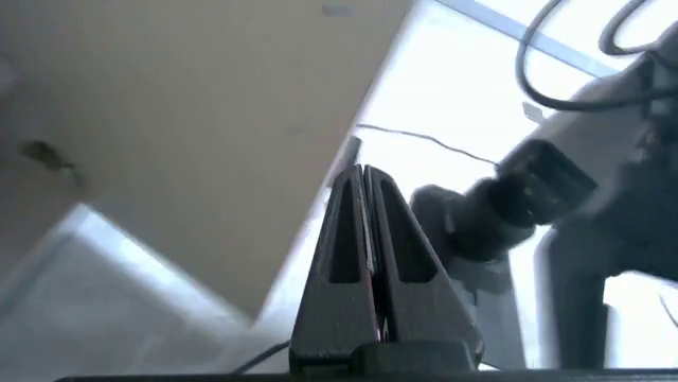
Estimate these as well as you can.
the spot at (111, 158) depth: 51.5 cm
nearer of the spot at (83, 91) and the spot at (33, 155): the spot at (83, 91)
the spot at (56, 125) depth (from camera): 48.5 cm
